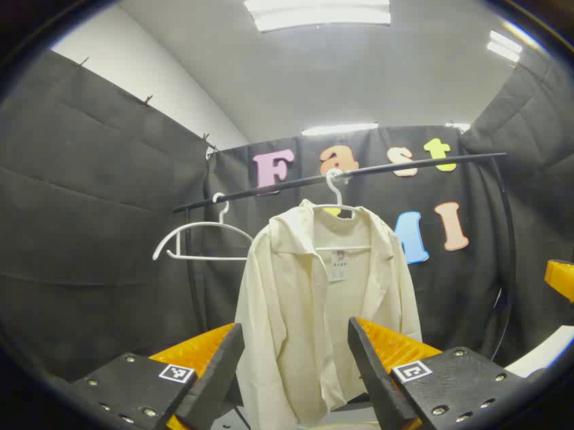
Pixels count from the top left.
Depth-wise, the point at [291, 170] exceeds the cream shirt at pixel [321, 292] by 1.04 meters.
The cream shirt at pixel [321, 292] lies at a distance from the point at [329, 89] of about 2.49 meters.
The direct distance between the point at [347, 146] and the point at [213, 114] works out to 1.77 meters.
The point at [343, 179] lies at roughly 0.50 meters from the camera.
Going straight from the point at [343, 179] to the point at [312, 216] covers 0.15 meters.
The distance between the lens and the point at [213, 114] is 2.20 meters.
